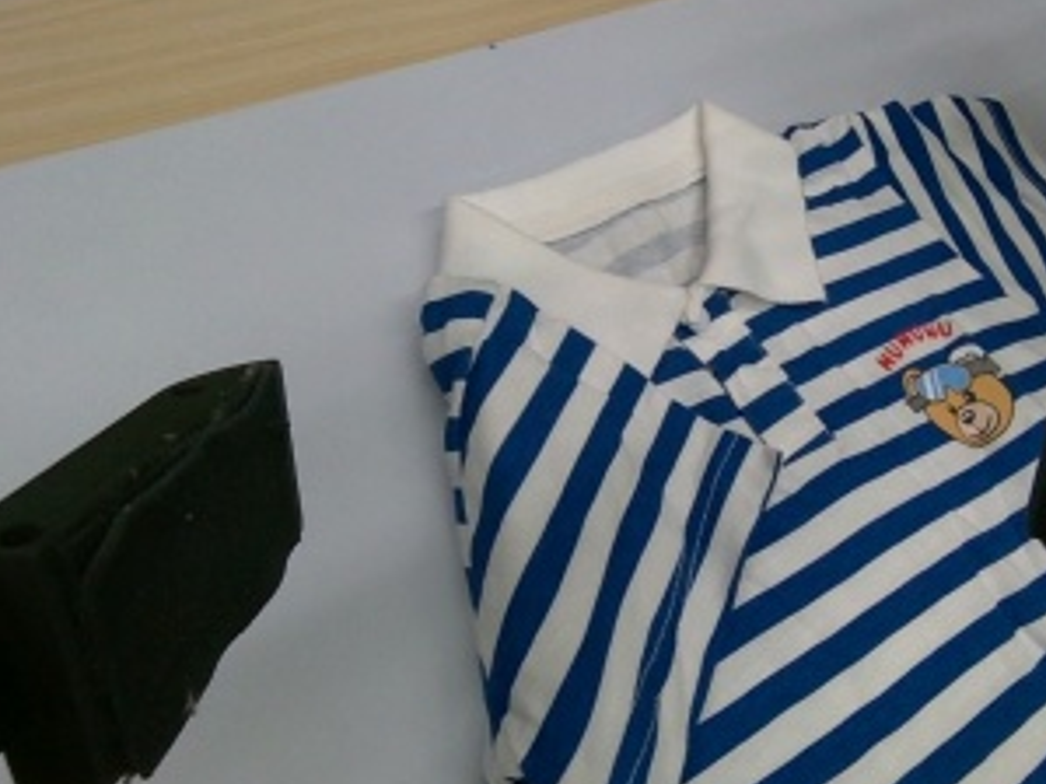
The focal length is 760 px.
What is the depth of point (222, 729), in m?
0.169
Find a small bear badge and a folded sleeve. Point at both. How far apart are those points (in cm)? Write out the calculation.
Small bear badge: pixel (956, 400), depth: about 25.6 cm
Folded sleeve: pixel (627, 547), depth: about 19.6 cm
Difference across the image: about 11.8 cm
Depth difference = 25.6 - 19.6 = 6.0 cm
Distance = sqrt(difference across the image^2 + depth difference^2) = sqrt(11.8^2 + 6.0^2) = 13.2 cm
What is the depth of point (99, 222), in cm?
21.9
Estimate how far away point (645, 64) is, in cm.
30.0
